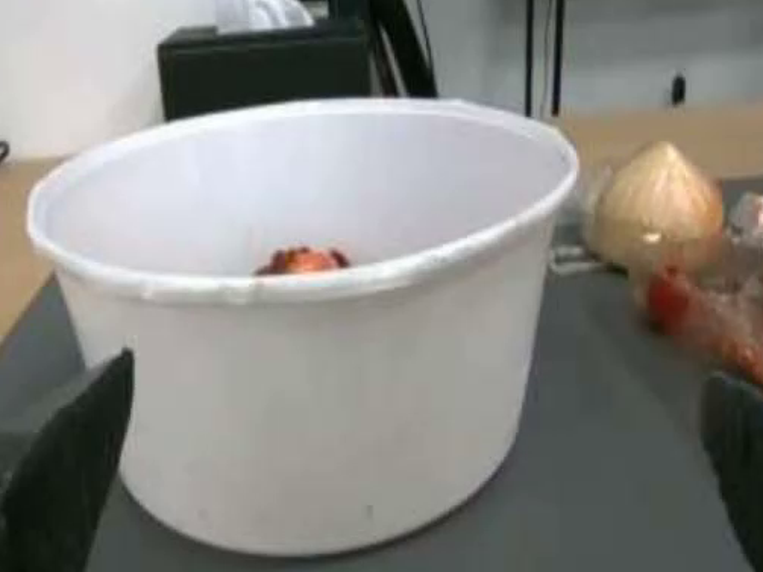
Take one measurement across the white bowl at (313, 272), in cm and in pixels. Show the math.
True span ≈ 21.7 cm
Opposite edges: (289, 105), (353, 548)
Apparent span = √((353 - 289)² + (548 - 105)²) = 448 px
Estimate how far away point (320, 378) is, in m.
0.251
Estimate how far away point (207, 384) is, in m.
0.254
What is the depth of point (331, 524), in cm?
28.1
